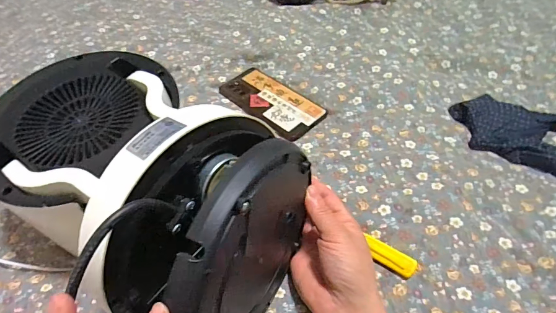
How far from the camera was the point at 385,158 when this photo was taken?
0.432 meters

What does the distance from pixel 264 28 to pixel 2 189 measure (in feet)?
1.589

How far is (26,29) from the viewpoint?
0.684m

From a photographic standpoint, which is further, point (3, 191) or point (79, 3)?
point (79, 3)

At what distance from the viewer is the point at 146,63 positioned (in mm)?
385

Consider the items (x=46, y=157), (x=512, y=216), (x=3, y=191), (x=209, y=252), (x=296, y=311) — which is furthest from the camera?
(x=512, y=216)

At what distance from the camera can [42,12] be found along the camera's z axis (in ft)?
2.393

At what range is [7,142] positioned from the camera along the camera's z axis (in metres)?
0.324

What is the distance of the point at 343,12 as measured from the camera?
68.5 centimetres

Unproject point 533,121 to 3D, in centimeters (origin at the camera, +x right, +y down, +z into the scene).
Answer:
(31.7, -4.3, 46.8)

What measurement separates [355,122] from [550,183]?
0.227 meters

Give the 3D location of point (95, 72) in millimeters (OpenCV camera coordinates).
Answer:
(-206, -94, 384)

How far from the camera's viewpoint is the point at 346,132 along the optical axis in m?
0.474

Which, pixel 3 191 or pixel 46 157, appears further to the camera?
pixel 46 157

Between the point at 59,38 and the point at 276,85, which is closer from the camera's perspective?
the point at 276,85

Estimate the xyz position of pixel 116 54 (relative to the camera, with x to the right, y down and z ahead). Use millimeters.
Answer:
(-188, -117, 400)

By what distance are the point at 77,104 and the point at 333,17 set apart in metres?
0.490

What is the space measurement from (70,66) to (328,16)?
46.8 cm

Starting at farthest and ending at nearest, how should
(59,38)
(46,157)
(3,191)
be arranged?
(59,38)
(46,157)
(3,191)

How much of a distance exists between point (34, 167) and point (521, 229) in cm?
48.4

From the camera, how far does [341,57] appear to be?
57.7 centimetres

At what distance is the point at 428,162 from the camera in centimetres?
42.7

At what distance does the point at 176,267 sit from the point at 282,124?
32.8 cm
